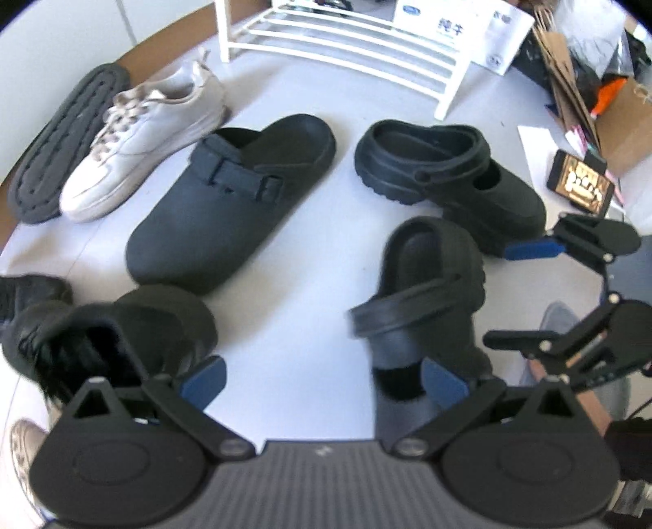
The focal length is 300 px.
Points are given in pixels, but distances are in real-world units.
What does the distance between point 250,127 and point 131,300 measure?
0.298 m

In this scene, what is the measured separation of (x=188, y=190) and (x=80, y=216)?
207 millimetres

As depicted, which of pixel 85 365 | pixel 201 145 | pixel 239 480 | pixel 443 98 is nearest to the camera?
pixel 239 480

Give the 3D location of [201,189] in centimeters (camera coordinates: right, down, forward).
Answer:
(-11.8, -9.5, 26.4)

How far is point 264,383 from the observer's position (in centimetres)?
29.6

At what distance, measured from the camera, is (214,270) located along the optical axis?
0.287 m

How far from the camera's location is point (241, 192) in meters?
0.272

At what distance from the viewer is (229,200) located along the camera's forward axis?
273mm

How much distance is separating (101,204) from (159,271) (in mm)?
179

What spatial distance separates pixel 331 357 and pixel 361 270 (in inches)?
3.98

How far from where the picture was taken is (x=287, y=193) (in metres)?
0.308

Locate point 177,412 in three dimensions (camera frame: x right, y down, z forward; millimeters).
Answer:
(-40, 35, 71)

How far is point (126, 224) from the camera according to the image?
0.335 m

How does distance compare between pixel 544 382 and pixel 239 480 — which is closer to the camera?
pixel 239 480

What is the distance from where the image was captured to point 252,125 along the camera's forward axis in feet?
1.267

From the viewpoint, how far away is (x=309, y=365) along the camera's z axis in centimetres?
30.4

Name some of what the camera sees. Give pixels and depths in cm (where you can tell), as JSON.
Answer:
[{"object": "upturned dark sole", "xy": [61, 143]}, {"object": "phone", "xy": [581, 183]}, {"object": "white sneaker", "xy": [139, 143], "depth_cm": 29.6}, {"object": "black strap clog", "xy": [428, 293]}, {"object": "dark buckle clog", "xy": [228, 208], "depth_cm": 27.5}, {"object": "black ankle shoe", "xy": [135, 326], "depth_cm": 19.0}]

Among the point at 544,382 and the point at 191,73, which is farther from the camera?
the point at 191,73
